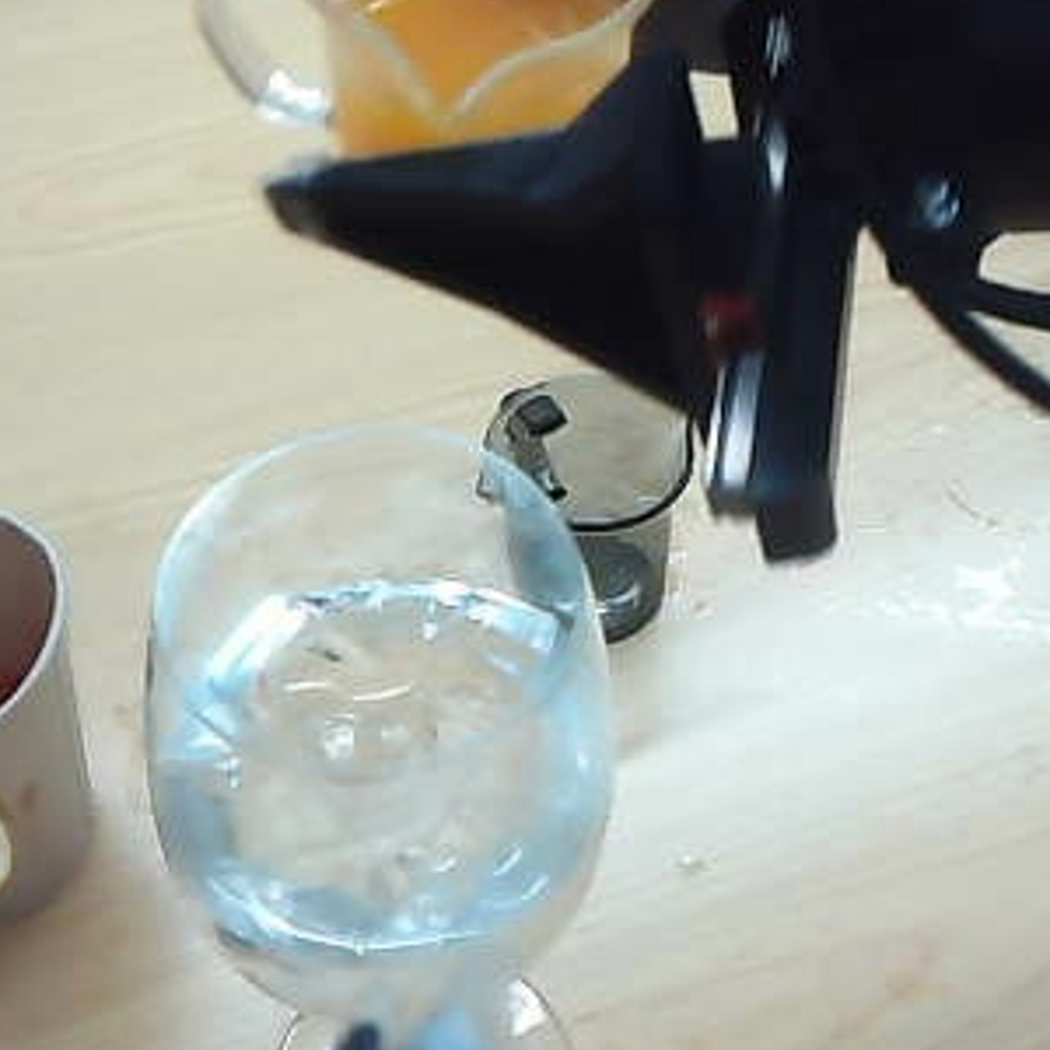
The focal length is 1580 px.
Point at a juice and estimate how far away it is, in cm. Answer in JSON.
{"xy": [463, 12], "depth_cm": 25.3}
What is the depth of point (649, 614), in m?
0.47
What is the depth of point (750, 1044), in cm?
39.1
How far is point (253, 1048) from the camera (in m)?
0.39
